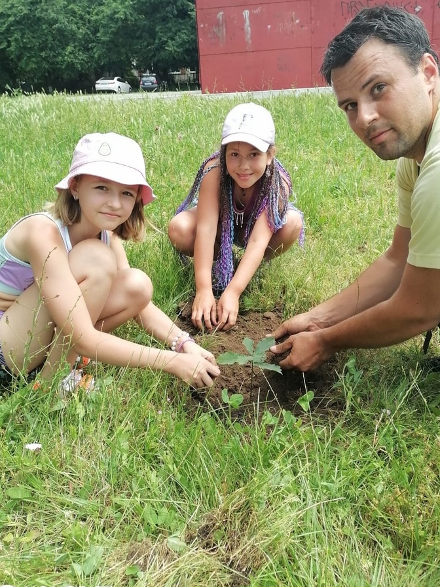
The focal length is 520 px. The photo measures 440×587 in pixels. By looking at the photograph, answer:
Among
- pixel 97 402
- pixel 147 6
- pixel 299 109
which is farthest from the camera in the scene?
pixel 147 6

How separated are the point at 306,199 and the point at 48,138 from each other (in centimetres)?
296

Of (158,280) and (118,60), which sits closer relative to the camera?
(158,280)

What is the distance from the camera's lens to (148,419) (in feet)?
5.96

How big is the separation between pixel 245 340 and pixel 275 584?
2.85 ft

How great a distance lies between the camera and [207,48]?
14.9 metres

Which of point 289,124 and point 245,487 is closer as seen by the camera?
point 245,487

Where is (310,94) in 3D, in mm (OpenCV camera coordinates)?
(1279, -2823, 7242)

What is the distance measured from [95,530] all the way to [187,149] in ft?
12.5

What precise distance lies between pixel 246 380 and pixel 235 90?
47.7 feet

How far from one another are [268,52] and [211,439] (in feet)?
49.5

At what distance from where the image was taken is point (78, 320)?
1883mm

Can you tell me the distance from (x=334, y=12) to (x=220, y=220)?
13.7 metres

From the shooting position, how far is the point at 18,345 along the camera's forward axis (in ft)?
6.52

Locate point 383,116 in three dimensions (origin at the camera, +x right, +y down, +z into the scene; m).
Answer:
(0.54, -0.58, 1.67)

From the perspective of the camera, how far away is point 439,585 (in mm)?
1298

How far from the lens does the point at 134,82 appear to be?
1446 inches

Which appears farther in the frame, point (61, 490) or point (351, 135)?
point (351, 135)

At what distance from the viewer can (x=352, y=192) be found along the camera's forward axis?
4096mm

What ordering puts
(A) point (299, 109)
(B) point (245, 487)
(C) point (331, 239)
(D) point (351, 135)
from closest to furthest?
1. (B) point (245, 487)
2. (C) point (331, 239)
3. (D) point (351, 135)
4. (A) point (299, 109)

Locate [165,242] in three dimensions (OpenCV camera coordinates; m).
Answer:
(-0.32, -0.31, 3.10)

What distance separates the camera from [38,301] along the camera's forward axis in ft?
6.26

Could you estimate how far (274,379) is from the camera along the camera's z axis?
2205 millimetres
